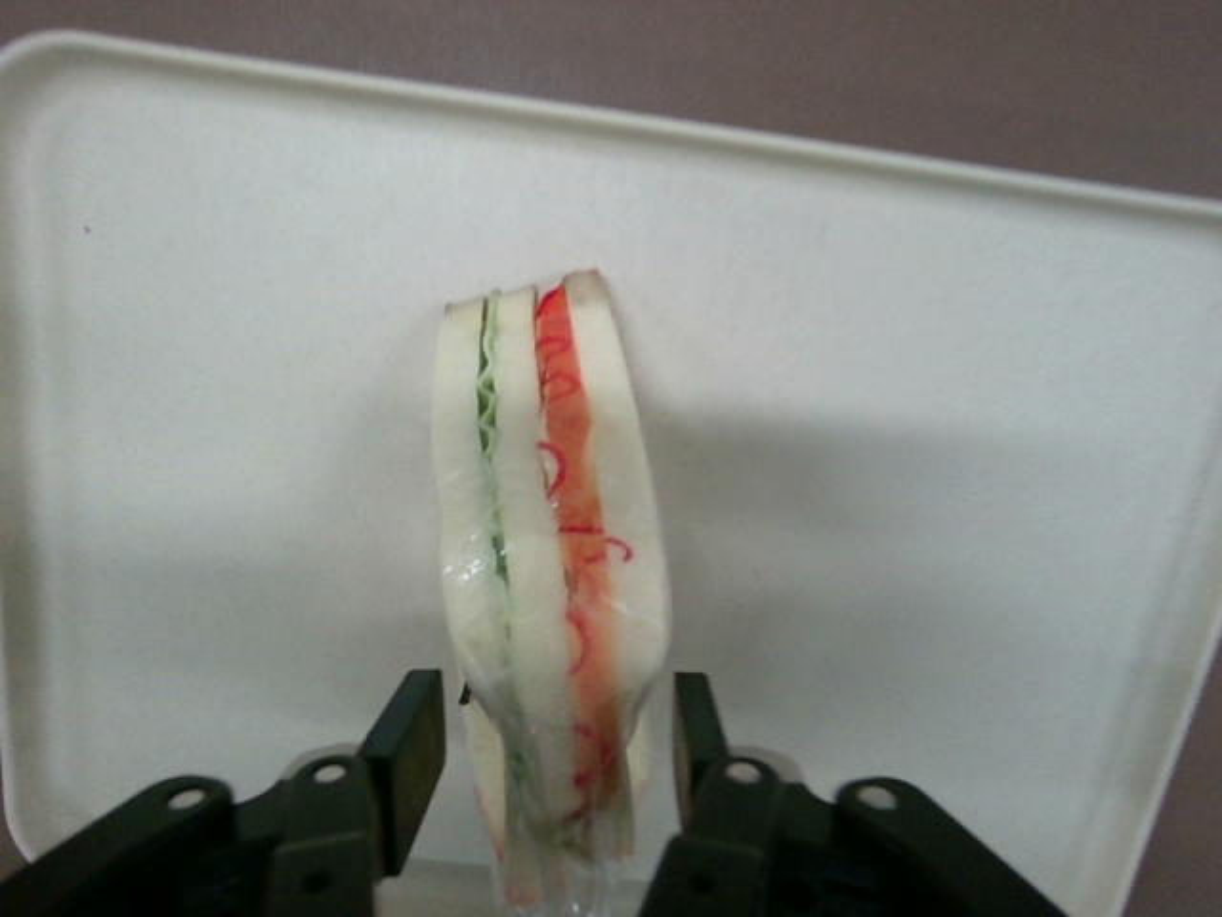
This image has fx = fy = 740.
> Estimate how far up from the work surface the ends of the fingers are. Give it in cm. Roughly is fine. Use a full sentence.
To bring its tips level with the work surface, the hand must descend 7 centimetres.
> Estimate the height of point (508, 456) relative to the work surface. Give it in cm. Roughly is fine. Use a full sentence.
Relative to the work surface, the height of point (508, 456) is 6 centimetres.
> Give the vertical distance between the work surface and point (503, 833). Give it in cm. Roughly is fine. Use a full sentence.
Measured up from the work surface, point (503, 833) is at 9 centimetres.
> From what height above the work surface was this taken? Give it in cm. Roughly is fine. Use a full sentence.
The camera is 22 centimetres above the work surface.
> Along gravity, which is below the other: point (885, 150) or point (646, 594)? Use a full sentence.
The one that's lower is point (885, 150).
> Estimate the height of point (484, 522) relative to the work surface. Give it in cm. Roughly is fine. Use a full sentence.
Measured up from the work surface, point (484, 522) is at 7 centimetres.
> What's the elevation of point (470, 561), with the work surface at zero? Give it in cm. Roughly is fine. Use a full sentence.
Measured up from the work surface, point (470, 561) is at 7 centimetres.
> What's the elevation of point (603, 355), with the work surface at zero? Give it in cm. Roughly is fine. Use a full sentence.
Measured up from the work surface, point (603, 355) is at 3 centimetres.
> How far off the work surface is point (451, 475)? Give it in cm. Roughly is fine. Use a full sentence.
Measured up from the work surface, point (451, 475) is at 6 centimetres.
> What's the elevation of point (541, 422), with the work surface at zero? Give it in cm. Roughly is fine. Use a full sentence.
Relative to the work surface, the height of point (541, 422) is 5 centimetres.
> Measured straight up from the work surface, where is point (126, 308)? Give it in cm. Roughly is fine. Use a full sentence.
Point (126, 308) is 0 centimetres above the work surface.
